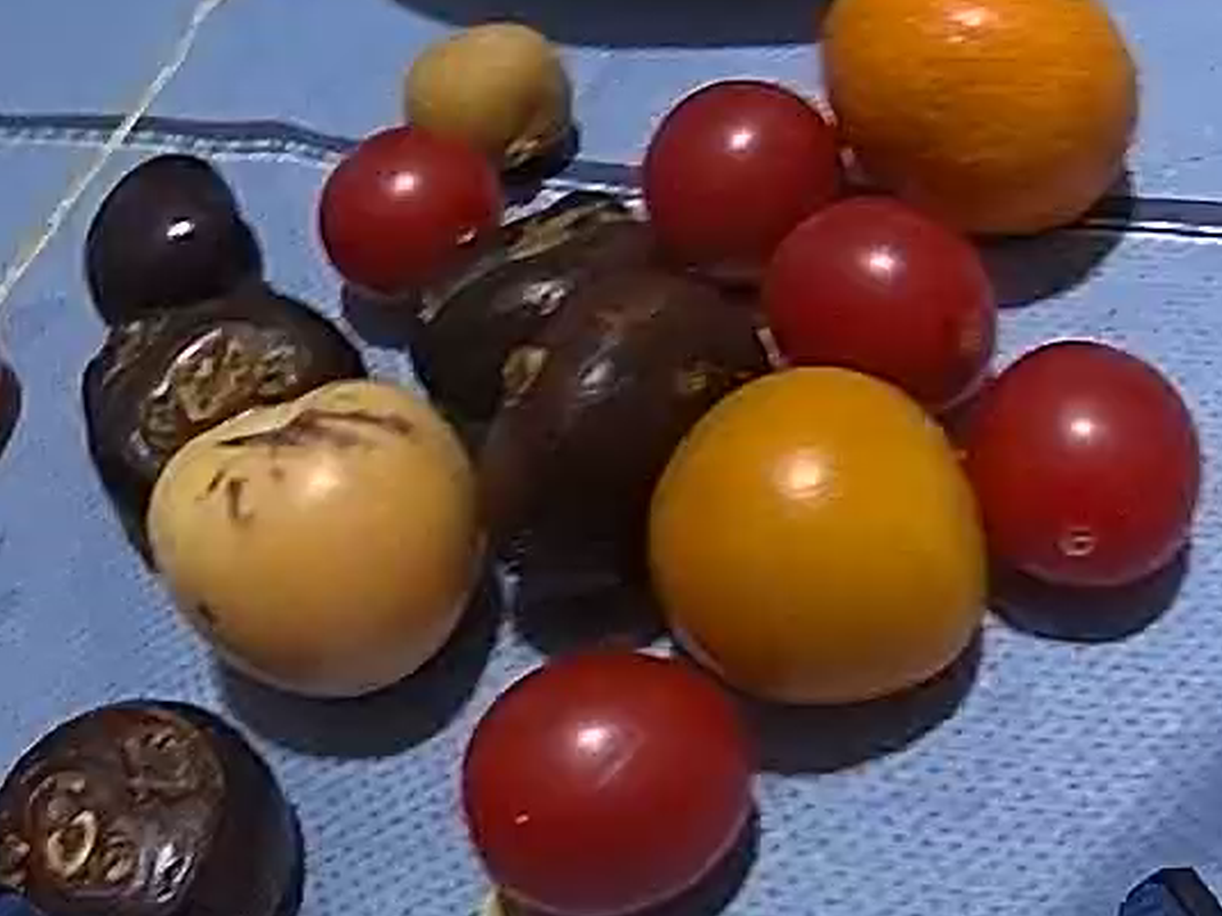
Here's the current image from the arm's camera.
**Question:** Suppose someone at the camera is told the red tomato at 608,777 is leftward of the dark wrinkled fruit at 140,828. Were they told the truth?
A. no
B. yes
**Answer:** A

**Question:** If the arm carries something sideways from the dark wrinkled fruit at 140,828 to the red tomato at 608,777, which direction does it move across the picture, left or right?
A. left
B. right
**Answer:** B

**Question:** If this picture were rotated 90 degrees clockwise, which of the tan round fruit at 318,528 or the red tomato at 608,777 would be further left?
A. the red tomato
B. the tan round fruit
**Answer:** A

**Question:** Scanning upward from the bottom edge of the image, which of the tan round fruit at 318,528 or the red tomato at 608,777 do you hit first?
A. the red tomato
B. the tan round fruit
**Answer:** A

